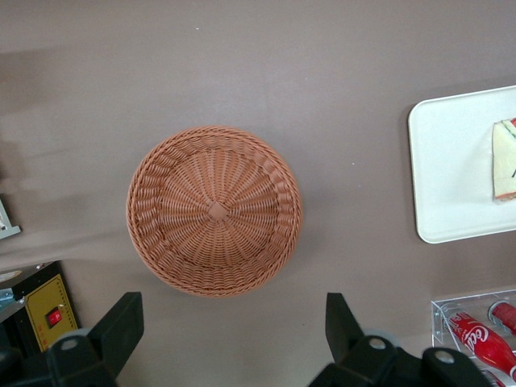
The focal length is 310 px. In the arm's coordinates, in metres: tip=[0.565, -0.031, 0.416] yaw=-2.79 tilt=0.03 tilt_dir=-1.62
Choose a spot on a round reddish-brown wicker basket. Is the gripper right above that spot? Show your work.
Round reddish-brown wicker basket: pixel (215, 214)
Going straight down, the gripper lands at: (249, 196)
Gap right in the image: about -0.062 m
Gap up in the image: about -0.032 m
Image right, in the arm's axes = (cos(yaw), sin(yaw)) = (cos(-2.79), sin(-2.79)) = (-0.939, -0.344)
Image up, in the arm's axes = (-sin(yaw), cos(yaw)) = (0.344, -0.939)
Move = gap right * image right + gap up * image up = -0.062 * (-0.939, -0.344) + (-0.032) * (0.344, -0.939) = (0.047, 0.051) m
New position = tip + move = (0.565, -0.031) + (0.047, 0.051) = (0.612, 0.020) m
Distance to move = sqrt(0.047^2 + 0.051^2) = 0.069 m
Lined up (within 0.02 m)? 0.069 >= 0.02, so no
